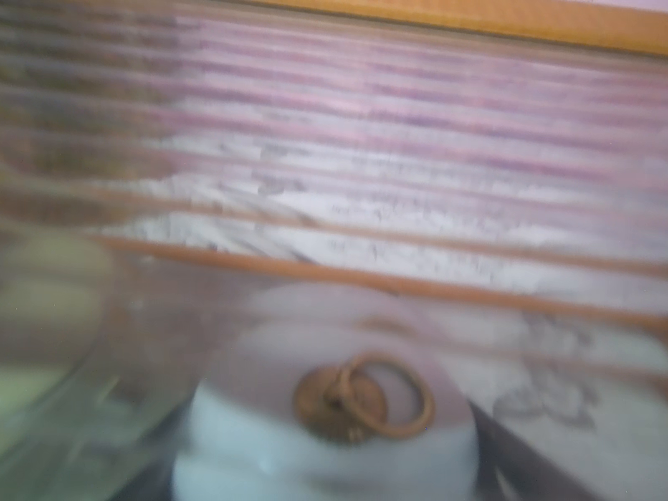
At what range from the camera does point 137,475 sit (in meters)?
0.063

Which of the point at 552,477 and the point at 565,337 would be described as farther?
the point at 565,337

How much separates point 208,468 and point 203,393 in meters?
0.018

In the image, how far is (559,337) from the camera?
19.5 centimetres

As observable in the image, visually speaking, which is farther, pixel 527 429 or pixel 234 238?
pixel 234 238

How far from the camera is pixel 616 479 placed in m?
0.151

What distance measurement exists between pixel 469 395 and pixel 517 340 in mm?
54

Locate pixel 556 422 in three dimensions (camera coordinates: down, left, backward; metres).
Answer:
(0.092, -0.128, -0.164)

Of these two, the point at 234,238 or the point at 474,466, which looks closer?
the point at 474,466

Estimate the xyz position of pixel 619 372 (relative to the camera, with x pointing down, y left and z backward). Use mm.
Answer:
(73, -185, -185)

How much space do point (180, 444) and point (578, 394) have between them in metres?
0.218

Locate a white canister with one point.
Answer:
(327, 433)

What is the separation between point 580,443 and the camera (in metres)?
0.159

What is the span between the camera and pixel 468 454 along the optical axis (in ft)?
0.246

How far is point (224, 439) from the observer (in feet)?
0.230

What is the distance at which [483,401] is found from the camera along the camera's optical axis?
0.167 meters

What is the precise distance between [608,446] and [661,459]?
0.091 feet

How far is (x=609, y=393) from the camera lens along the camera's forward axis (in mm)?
177
